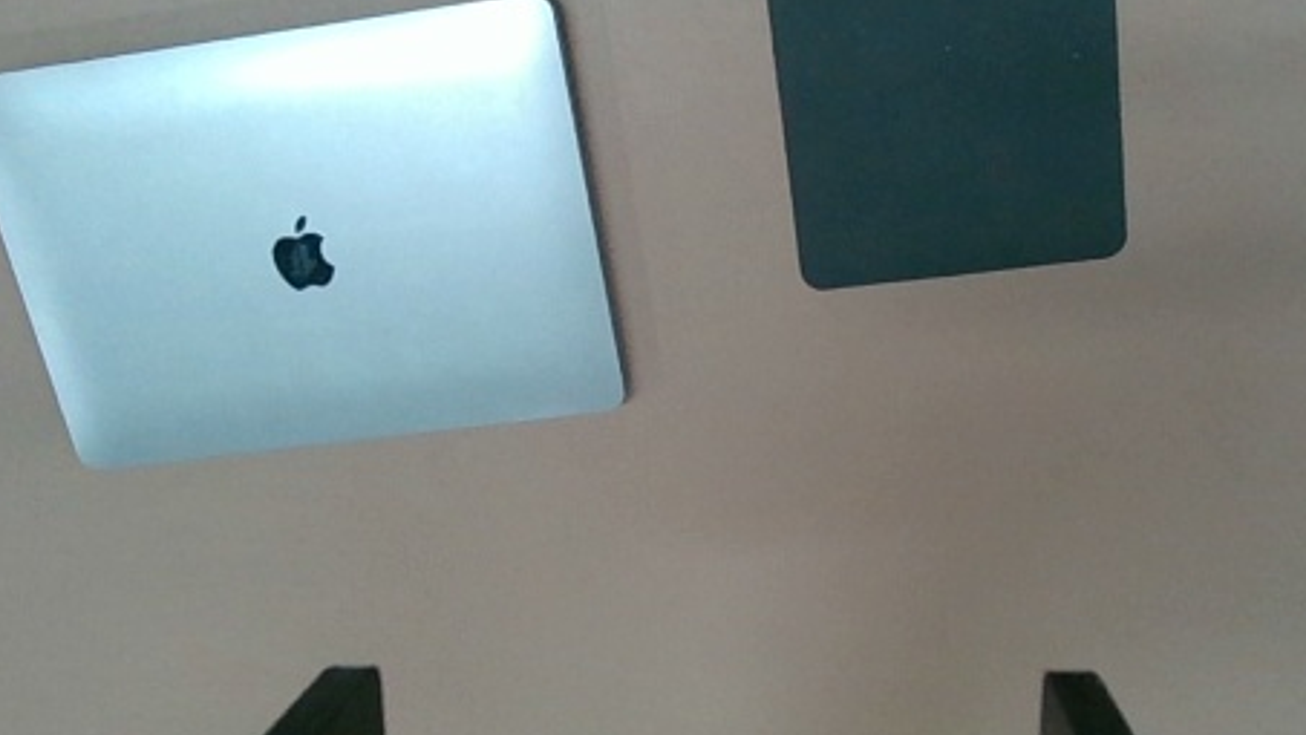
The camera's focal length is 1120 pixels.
The range from the camera to the silver laptop is twenty-two inches.
The longest side of the silver laptop is approximately twelve inches.
The span of the silver laptop from edge to edge is eight inches.
